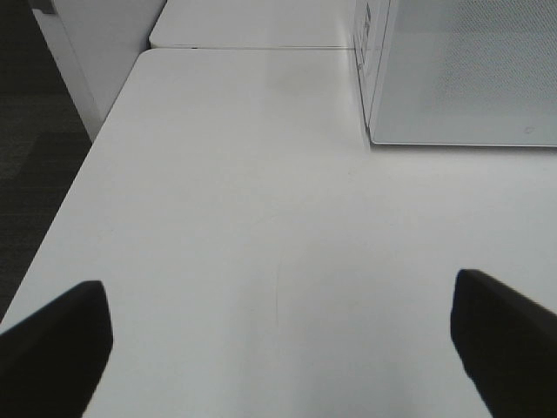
The microwave at (462, 69) and the white cabinet at (105, 43): distance, in meters? Roughly is fine.
=> 0.45 metres
Camera-to-microwave at (462, 69) range, in meters? Roughly is fine.
=> The microwave at (462, 69) sits about 0.45 metres away.
The white cabinet at (105, 43) is how far from the camera, in meters? Roughly is fine.
=> It's 0.58 metres away.
